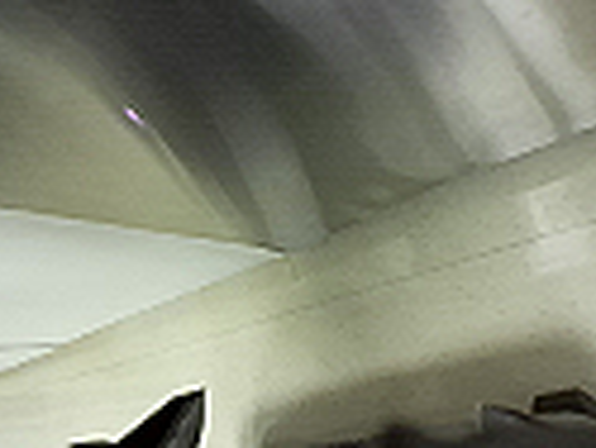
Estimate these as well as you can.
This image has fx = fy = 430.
### is the floor at (450, 297) further away than 100 cm from cam
Return a boolean.
false

### What distance is there between the floor at (450, 297) and the surface at (259, 326), in cm?
42.1

### How much more remote from the camera is the surface at (259, 326) than the surface at (11, 26), in cm?
71.8

### how far away is the surface at (364, 297) from the camera in this shot
Give it in cm.
82.2

